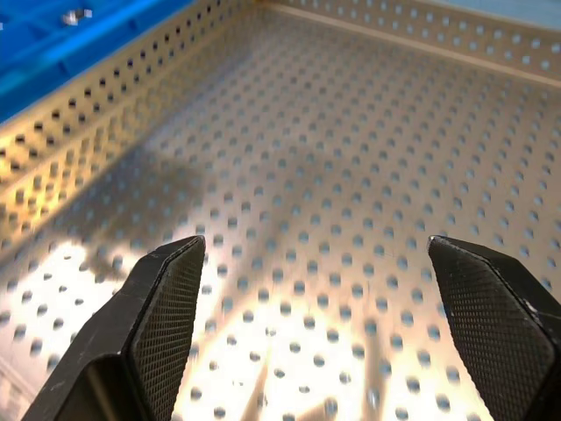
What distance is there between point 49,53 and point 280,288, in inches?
9.0 in
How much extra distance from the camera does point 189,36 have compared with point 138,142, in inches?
2.3 in
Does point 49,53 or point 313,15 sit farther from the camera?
Point 313,15
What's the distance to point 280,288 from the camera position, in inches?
8.0 in
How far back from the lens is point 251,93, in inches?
11.9 in
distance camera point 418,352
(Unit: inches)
7.1 in
